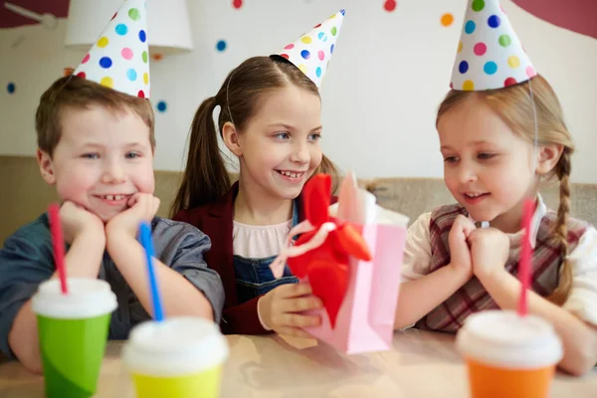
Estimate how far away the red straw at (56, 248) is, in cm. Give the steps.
Opposite edges: (53, 203), (64, 294)
Actual size ≈ 10.5 cm
Size in the image = √((64 − 53)² + (294 − 203)²) = 92 px
Focal length ≈ 590 px
Distance from the camera = focal length × actual size ÷ size in the image = 590 × 10.5 ÷ 92 = 67.3 cm
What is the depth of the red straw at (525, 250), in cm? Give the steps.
Opposite edges: (528, 198), (522, 316)
Actual size ≈ 12.6 cm
Size in the image = √((528 − 522)² + (316 − 198)²) = 118 px
Distance from the camera = focal length × actual size ÷ size in the image = 590 × 12.6 ÷ 118 = 63.0 cm
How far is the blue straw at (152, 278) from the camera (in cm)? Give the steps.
Opposite edges: (143, 221), (158, 321)
Actual size ≈ 11.2 cm
Size in the image = √((158 − 143)² + (321 − 221)²) = 101 px
Distance from the camera = focal length × actual size ÷ size in the image = 590 × 11.2 ÷ 101 = 65.4 cm
